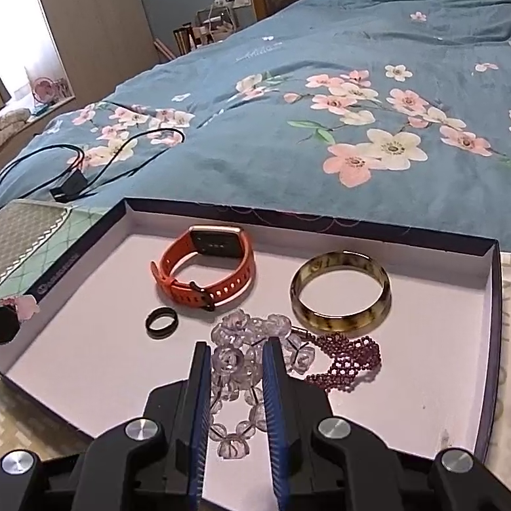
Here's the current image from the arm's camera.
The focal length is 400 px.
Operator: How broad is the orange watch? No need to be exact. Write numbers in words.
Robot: Three inches.
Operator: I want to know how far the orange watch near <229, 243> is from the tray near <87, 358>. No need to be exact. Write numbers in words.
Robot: Five inches.
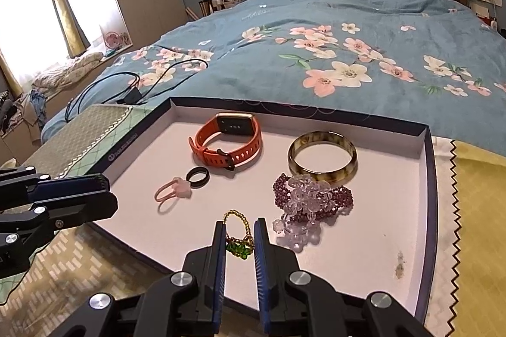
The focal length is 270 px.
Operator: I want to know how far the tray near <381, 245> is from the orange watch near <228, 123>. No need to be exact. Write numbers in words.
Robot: Seven inches.
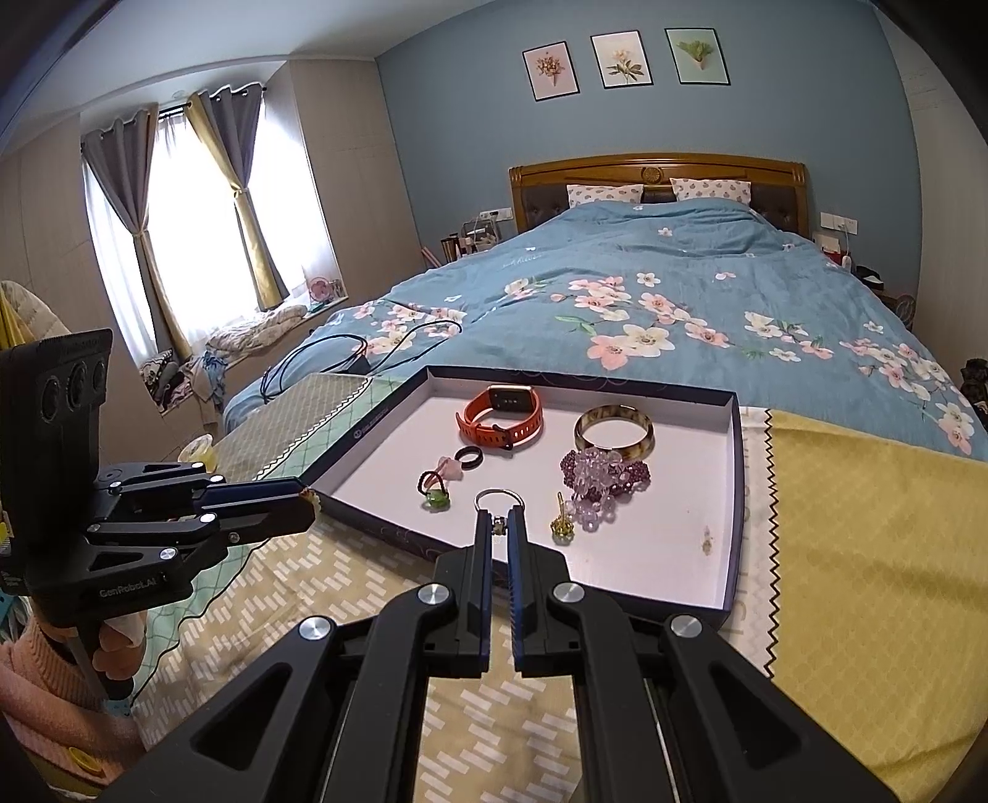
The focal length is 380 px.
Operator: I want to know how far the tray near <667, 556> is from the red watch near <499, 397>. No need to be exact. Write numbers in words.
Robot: Eight inches.
